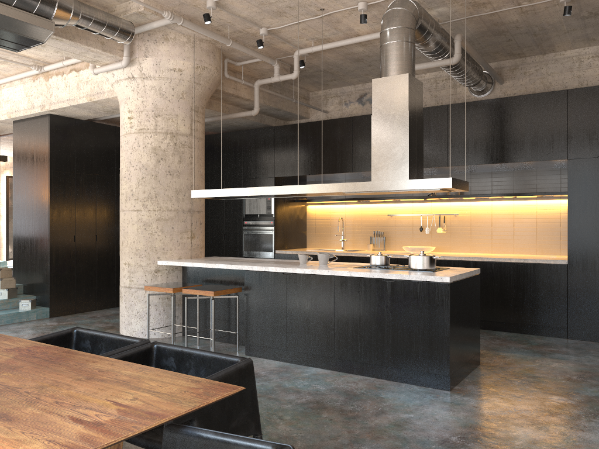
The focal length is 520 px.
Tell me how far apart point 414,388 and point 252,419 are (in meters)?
2.26

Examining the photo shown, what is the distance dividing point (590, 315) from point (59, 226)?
24.0ft

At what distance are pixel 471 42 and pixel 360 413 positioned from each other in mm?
5214

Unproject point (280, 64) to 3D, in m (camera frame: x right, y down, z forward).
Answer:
(-0.28, -2.34, 7.60)

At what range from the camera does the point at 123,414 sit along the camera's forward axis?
5.59ft

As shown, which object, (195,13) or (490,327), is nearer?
(195,13)

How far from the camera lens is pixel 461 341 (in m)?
4.56

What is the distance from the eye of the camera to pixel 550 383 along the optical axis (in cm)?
452

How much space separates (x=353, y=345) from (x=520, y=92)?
491 centimetres

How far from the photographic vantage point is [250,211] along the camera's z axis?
29.3 ft

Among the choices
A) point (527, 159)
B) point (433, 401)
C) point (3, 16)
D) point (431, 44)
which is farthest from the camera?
point (527, 159)

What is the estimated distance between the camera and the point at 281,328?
5.21m

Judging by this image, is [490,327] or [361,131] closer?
[490,327]

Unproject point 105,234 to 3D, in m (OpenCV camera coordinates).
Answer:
(-3.16, 0.16, 8.46)

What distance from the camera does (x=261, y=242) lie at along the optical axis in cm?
879

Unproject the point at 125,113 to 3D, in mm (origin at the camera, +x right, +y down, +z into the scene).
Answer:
(-2166, -1387, 6456)

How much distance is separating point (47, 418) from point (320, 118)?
8179mm

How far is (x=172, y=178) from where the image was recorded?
6.37 metres

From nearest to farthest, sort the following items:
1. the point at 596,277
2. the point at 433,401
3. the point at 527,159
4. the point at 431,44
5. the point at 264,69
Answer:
the point at 433,401
the point at 431,44
the point at 596,277
the point at 527,159
the point at 264,69

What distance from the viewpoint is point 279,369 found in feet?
16.3

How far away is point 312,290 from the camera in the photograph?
197 inches

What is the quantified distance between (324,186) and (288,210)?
12.6 ft
